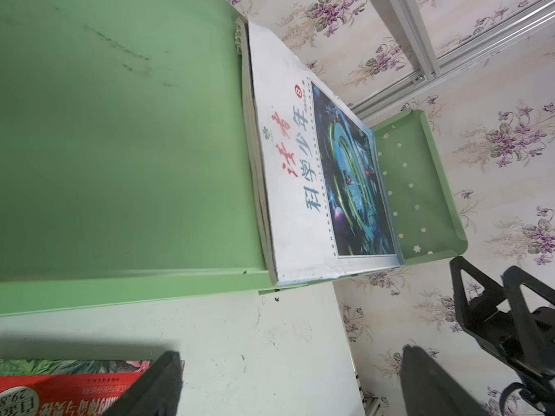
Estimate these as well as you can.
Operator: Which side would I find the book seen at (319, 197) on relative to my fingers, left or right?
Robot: My answer: right.
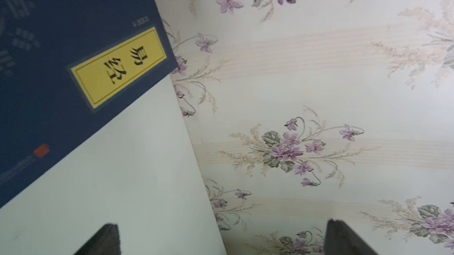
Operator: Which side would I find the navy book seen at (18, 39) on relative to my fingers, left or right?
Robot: My answer: left.
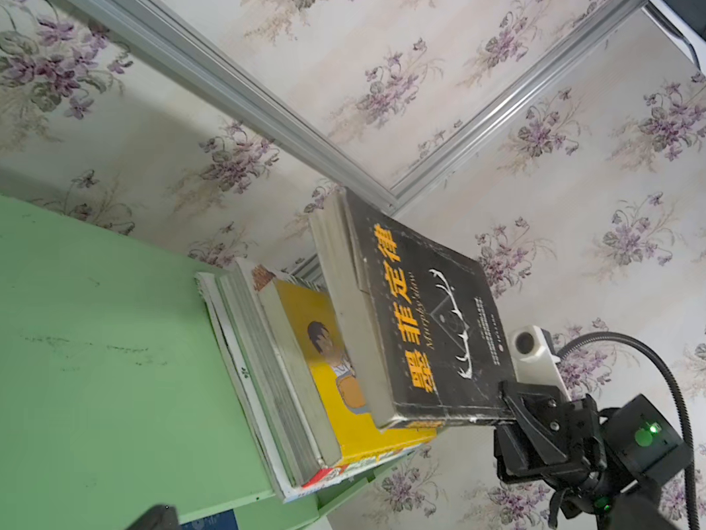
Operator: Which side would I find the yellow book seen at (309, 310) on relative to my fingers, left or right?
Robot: My answer: left.
